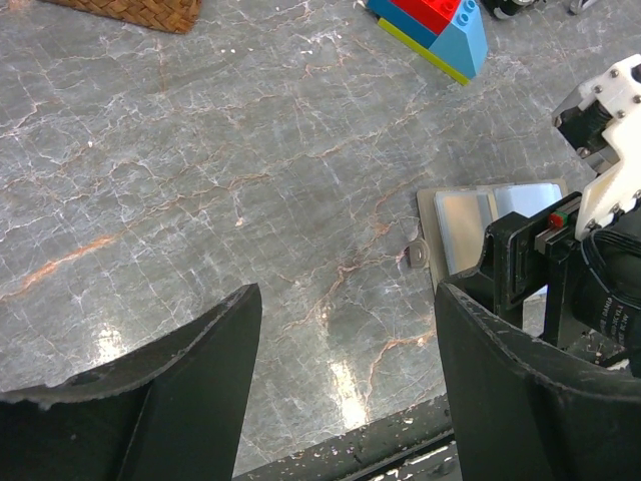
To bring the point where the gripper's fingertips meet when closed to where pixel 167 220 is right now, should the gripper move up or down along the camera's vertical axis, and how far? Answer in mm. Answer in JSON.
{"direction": "up", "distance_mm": 32}

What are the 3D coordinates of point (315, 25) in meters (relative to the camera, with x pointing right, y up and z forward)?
(-0.003, 0.176, 0.356)

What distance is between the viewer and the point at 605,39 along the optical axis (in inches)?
17.84

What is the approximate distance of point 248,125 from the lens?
12.76 inches

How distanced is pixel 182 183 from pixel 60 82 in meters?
0.100

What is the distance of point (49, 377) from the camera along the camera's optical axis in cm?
26.3

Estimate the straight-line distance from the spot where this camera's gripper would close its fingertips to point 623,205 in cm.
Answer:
16.6

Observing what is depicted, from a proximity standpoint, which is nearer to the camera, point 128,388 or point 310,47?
point 128,388

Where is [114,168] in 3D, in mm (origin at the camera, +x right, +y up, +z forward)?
(-134, 47, 294)

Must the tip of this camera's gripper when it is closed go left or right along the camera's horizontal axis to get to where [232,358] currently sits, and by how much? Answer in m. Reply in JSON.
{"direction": "left", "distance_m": 0.032}

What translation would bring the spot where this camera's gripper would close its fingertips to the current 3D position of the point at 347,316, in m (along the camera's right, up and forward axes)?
(0.010, -0.036, 0.168)

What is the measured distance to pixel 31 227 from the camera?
0.275m

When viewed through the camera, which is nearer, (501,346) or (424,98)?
(501,346)

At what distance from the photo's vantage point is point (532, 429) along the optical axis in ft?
0.226

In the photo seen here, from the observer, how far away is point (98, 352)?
272 millimetres

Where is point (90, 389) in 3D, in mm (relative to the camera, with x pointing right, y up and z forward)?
(-35, -23, 68)

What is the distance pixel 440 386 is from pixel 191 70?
29.8 cm

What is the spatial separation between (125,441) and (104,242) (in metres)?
0.248

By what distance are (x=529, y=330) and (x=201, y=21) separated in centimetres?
35.9

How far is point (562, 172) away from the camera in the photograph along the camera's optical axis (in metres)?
0.400

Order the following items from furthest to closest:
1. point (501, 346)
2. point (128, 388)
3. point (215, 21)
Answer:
point (215, 21) > point (501, 346) > point (128, 388)

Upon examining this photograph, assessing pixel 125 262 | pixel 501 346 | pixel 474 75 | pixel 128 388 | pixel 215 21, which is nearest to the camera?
pixel 128 388

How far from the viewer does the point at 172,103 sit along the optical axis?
0.312 metres

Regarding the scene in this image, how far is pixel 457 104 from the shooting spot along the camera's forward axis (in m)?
0.380

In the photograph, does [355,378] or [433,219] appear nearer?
[355,378]

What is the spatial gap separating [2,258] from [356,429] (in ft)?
0.813

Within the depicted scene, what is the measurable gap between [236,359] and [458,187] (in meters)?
0.290
